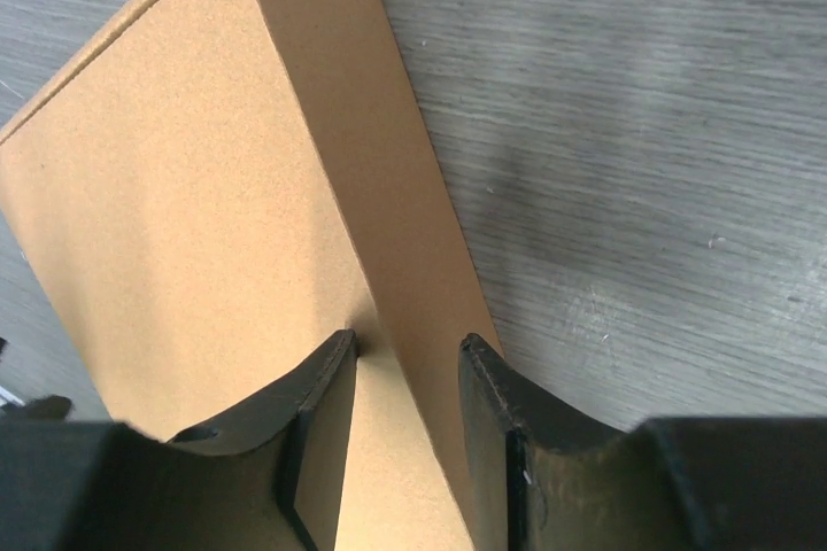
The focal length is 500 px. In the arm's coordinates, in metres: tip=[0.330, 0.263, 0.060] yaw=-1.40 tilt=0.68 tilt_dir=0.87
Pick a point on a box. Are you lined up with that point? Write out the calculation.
Box: pixel (213, 177)
Where the gripper would land, going straight down: (405, 341)
Offset right in the image ≈ -0.062 m
Offset up in the image ≈ 0.045 m
Image right, in the arm's axes = (cos(yaw), sin(yaw)) = (cos(-1.40), sin(-1.40)) = (0.170, -0.985)
Image up, in the arm's axes = (-sin(yaw), cos(yaw)) = (0.985, 0.170)
Move = offset right × image right + offset up × image up = -0.062 × (0.170, -0.985) + 0.045 × (0.985, 0.170) = (0.034, 0.069) m
New position = tip + move = (0.330, 0.263) + (0.034, 0.069) = (0.364, 0.332) m
Distance to move = √(0.034² + 0.069²) = 0.077 m
Lined up (within 0.02 m)? 0.077 ≥ 0.02, so no
